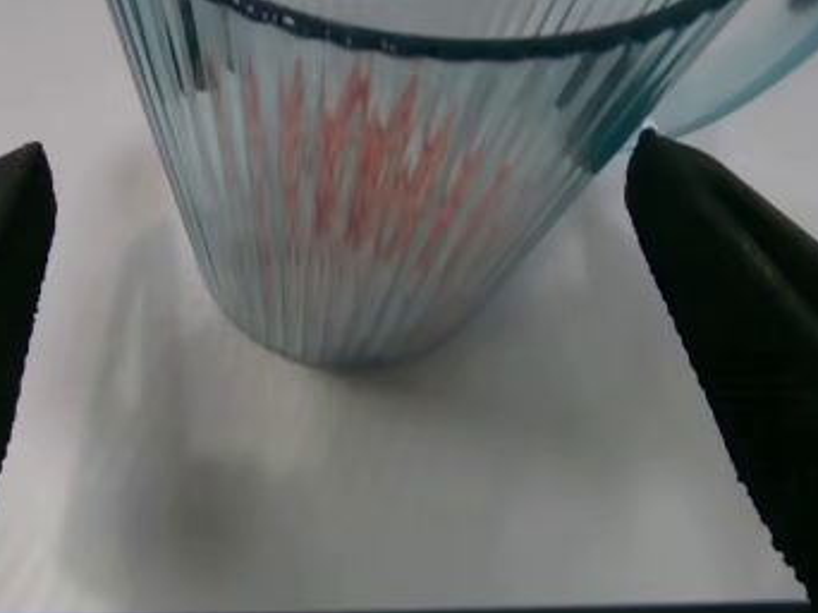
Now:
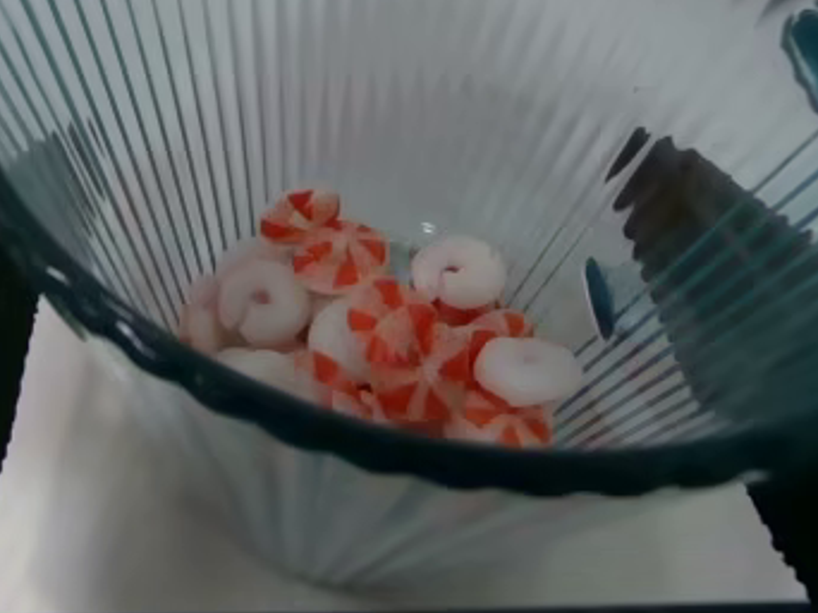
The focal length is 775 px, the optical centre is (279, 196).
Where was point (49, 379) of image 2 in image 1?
[85, 216]
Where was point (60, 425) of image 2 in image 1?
[97, 252]
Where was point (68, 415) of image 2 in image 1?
[103, 244]
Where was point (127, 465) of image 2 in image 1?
[154, 282]
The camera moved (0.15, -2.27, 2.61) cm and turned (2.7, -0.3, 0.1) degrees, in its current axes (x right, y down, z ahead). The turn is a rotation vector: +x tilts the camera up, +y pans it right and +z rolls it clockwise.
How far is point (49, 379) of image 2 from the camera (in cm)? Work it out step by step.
Same point in image 1: (85, 216)
Lens distortion: small
With the camera's turn undone = (85, 216) rotated by (-2.7, 0.3, -0.1) degrees = (89, 253)
Disparity in y = 253 - 379 = -126 px
Pixels from centre = 253 - 196 = 57 px
Depth = (focal length * move down - pixels from centre * move ahead) / disparity = (775 * (-2.27) - 57 * 2.61) / (-126) = (-1759.25 - 148.77) / (-126) = -1908.02 / (-126) = 15.1 cm
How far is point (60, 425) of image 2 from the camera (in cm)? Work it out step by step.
Same point in image 1: (97, 252)
Lens distortion: small
With the camera's turn undone = (97, 252) rotated by (-2.7, 0.3, -0.1) degrees = (101, 289)
Disparity in y = 289 - 425 = -136 px
Pixels from centre = 289 - 196 = 93 px
Depth = (focal length * move down - pixels from centre * move ahead) / disparity = (775 * (-2.27) - 93 * 2.61) / (-136) = (-1759.25 - 242.73) / (-136) = -2001.98 / (-136) = 14.7 cm
